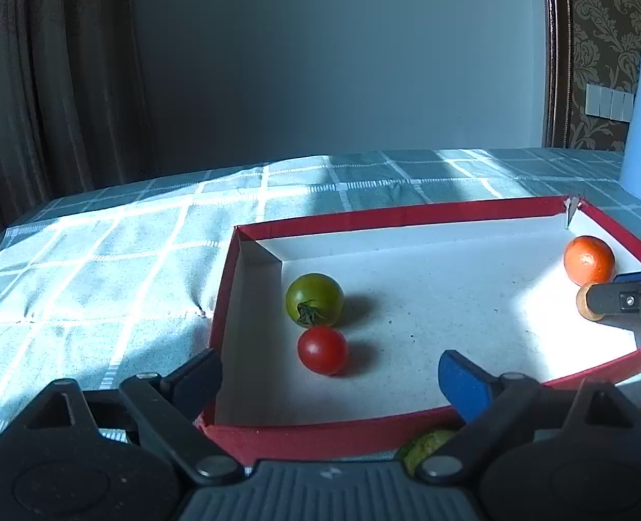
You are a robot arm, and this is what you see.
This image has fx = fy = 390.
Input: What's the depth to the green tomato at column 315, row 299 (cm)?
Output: That's 21.5cm.
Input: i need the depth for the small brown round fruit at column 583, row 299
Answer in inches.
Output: I'd say 8.2in.
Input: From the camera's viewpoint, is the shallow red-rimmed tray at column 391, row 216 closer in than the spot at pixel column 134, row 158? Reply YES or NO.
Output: YES
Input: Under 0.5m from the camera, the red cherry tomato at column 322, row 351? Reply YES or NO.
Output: YES
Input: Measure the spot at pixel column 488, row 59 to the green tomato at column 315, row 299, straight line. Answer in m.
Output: Estimated: 1.006m.
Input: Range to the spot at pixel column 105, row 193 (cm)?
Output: Roughly 53.1cm.
